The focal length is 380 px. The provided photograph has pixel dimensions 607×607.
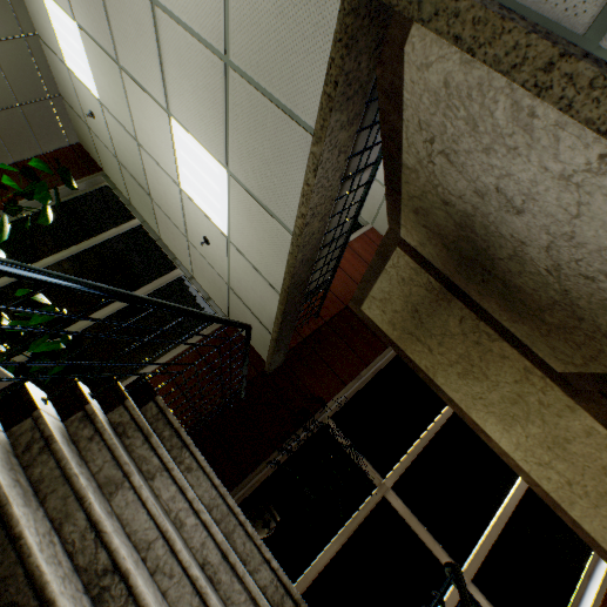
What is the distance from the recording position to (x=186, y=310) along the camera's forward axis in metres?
2.46

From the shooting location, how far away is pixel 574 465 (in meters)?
4.63

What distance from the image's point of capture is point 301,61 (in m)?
2.12

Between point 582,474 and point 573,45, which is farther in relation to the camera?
point 582,474

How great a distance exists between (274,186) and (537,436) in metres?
4.52

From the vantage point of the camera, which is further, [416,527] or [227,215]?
[416,527]

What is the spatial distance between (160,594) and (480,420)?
16.0 feet

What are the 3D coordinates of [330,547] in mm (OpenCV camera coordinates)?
(338, 3026, 4843)

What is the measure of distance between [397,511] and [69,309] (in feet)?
18.5

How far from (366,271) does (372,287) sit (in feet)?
0.87

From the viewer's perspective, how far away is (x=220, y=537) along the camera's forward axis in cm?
233

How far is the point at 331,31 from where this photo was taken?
1.86 metres

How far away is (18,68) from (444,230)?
7104 mm

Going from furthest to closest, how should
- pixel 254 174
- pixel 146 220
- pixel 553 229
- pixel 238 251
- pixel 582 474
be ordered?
pixel 146 220 > pixel 582 474 > pixel 238 251 > pixel 254 174 > pixel 553 229

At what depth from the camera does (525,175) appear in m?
1.91

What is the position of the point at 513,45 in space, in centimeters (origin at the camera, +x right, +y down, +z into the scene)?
(74, -91, 127)

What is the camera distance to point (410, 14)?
4.79ft

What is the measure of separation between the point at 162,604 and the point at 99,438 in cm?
91

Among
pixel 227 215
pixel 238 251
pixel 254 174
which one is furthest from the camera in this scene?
pixel 238 251

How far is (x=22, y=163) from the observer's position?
6.94 m

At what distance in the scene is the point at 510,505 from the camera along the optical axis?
214 inches

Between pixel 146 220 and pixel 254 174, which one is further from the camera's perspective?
pixel 146 220

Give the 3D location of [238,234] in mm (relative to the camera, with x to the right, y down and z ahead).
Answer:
(-698, -761, 4038)
